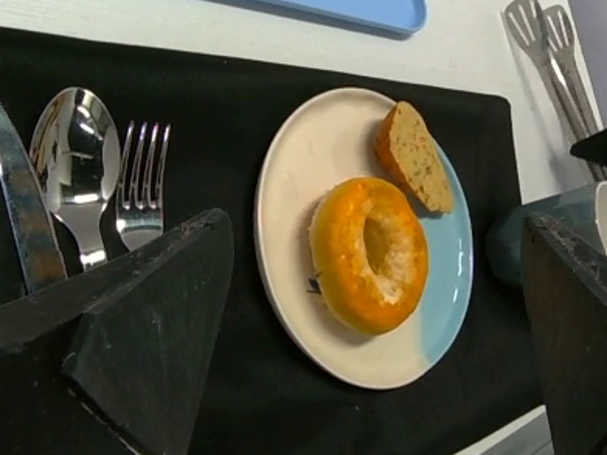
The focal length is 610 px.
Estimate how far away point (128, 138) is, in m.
0.312
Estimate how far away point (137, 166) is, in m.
0.315
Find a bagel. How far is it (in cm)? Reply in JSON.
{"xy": [368, 252], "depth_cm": 39.9}
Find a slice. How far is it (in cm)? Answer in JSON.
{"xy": [413, 154], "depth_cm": 44.7}
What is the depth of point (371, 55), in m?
0.508
